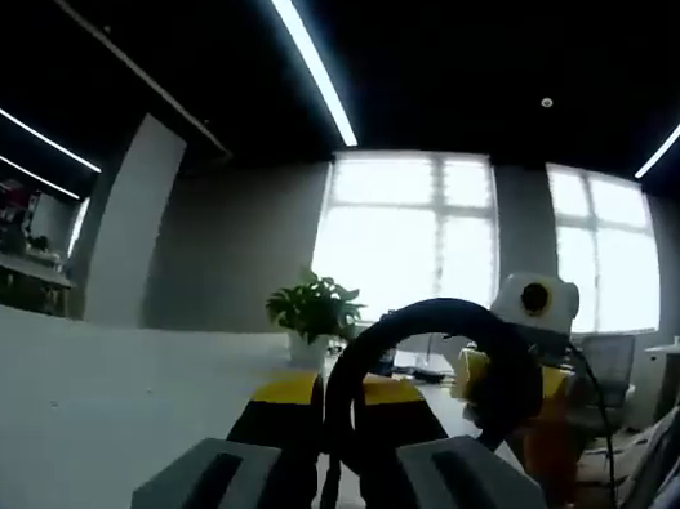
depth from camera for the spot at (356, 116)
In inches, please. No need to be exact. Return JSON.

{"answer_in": 104}

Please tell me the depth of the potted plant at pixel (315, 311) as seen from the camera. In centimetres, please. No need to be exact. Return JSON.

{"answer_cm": 94}

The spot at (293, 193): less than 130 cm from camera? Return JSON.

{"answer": false}

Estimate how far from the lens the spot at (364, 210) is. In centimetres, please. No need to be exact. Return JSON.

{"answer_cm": 261}

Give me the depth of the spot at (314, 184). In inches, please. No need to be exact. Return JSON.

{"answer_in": 110}

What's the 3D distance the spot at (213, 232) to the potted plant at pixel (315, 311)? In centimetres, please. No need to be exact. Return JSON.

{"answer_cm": 253}

